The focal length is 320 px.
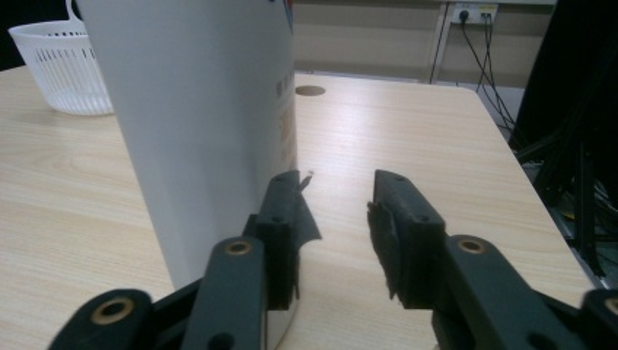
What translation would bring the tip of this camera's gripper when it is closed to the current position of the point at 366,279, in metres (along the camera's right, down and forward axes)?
(0.026, 0.056, 0.079)

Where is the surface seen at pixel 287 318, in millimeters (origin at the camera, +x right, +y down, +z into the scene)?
(-11, 75, 164)

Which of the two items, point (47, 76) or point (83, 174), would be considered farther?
point (47, 76)

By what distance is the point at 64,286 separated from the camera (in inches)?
7.35

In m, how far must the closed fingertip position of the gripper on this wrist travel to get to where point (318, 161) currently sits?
0.195

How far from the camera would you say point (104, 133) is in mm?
357

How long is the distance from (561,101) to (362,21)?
88.0cm

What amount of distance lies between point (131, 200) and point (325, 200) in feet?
0.517

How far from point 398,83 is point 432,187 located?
280mm

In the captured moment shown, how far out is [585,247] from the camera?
38.88 inches

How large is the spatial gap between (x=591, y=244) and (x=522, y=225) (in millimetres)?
1063

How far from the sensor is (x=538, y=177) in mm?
1204

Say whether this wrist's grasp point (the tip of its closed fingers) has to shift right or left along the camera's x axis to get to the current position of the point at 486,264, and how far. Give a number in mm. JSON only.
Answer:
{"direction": "right", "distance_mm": 27}

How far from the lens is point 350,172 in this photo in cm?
29.0

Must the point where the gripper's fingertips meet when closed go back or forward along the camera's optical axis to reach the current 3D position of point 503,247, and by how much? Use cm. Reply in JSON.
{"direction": "forward", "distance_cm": 10.0}

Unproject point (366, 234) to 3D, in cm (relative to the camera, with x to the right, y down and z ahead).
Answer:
(4.1, 4.2, 22.4)

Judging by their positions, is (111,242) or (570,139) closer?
(111,242)

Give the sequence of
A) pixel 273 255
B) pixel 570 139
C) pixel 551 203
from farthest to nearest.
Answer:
pixel 551 203, pixel 570 139, pixel 273 255

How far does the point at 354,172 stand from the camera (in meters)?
0.290

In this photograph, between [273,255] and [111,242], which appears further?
[111,242]

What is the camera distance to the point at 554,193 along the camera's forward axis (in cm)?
117.8

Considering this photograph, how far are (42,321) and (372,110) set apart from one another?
1.211 ft

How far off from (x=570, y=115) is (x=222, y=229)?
53.83 inches

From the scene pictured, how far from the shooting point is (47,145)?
13.20 inches

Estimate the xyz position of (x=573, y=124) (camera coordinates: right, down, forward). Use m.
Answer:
(0.904, -0.173, 1.073)

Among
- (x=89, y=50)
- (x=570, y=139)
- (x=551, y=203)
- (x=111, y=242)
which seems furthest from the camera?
(x=551, y=203)

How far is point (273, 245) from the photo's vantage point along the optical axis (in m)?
0.072
